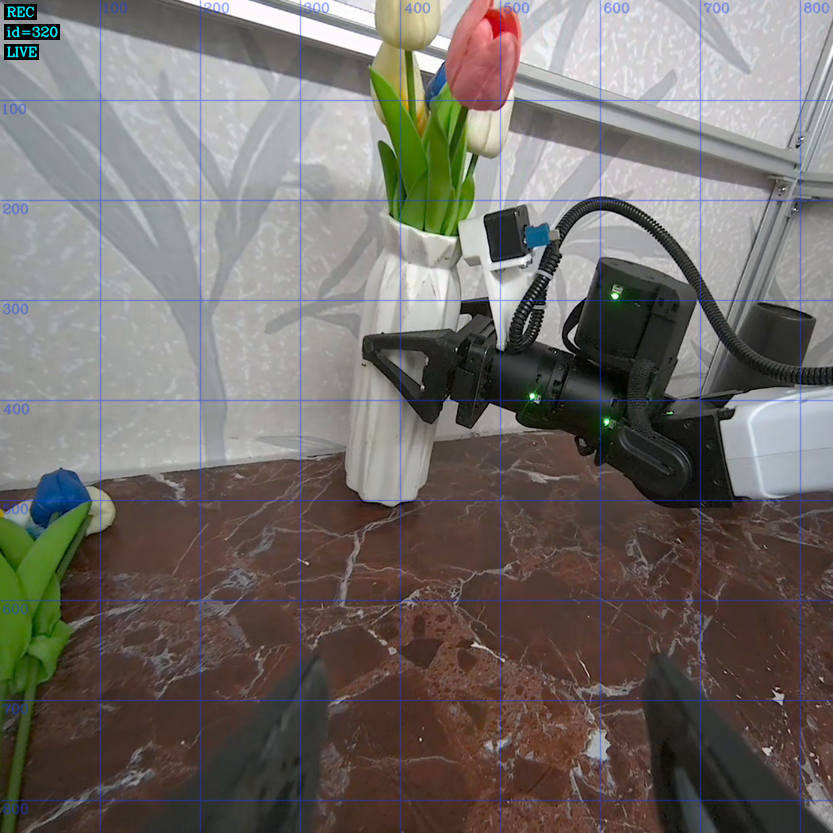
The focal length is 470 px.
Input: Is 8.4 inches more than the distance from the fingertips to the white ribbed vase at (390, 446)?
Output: No.
